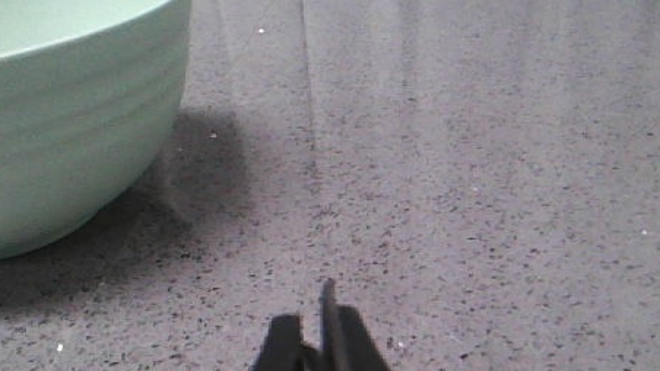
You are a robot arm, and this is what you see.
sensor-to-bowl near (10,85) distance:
225 mm
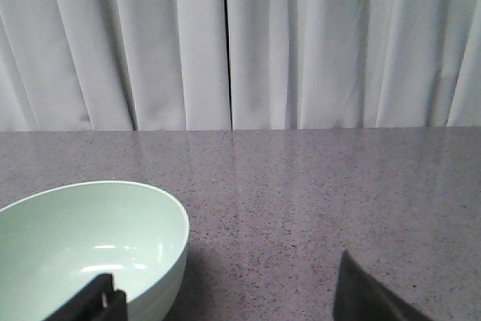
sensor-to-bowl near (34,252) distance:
409 mm
